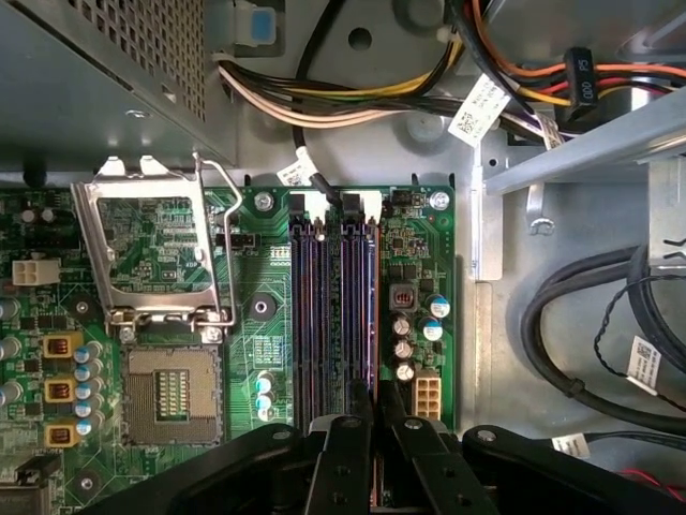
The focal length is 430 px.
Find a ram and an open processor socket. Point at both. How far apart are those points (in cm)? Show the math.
Ram: at (372, 310), depth ~ 16.4 cm
Open processor socket: at (172, 392), depth ~ 17.7 cm
Difference in the image plane ~ 9.1 cm
Depth difference = 17.7 - 16.4 = 1.3 cm
Straight-line distance = sqrt(difference in the image plane**2 + depth difference**2) = sqrt(9.1**2 + 1.3**2) = 9.2 cm
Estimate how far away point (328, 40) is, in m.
0.183
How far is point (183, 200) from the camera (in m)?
0.175
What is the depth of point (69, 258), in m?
0.176
